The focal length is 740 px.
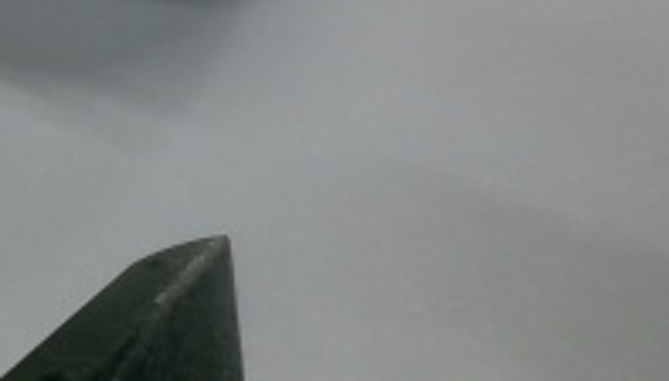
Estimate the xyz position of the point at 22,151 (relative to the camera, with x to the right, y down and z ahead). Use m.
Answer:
(-0.087, -0.010, 0.230)

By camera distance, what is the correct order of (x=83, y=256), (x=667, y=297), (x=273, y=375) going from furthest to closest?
(x=83, y=256)
(x=273, y=375)
(x=667, y=297)

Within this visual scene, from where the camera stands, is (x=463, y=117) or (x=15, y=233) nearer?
(x=463, y=117)

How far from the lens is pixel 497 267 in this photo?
0.160m

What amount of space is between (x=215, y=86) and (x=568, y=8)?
97 mm

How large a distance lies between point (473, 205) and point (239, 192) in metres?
0.062

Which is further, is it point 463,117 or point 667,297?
point 463,117

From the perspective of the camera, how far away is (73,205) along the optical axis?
214 mm

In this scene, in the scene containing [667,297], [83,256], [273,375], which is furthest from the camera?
[83,256]

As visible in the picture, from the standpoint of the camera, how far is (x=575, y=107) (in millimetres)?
170

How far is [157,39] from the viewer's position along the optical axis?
9.04 inches

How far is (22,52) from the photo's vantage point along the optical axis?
0.248 meters

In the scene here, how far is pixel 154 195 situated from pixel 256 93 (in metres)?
0.038

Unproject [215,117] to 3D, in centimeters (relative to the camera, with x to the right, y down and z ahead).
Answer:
(-3.0, -1.9, 20.9)

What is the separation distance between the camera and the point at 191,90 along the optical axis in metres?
0.216

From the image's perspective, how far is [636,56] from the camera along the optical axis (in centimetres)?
16.9

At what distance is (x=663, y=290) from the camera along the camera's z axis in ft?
0.473

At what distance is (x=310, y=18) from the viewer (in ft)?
0.694

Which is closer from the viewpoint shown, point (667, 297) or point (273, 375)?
point (667, 297)

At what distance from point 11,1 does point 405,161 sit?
0.152 m

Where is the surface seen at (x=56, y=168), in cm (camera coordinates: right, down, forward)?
(-7.5, -0.6, 22.2)

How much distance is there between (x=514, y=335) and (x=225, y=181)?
0.086 m

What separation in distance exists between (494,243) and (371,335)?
0.112 feet
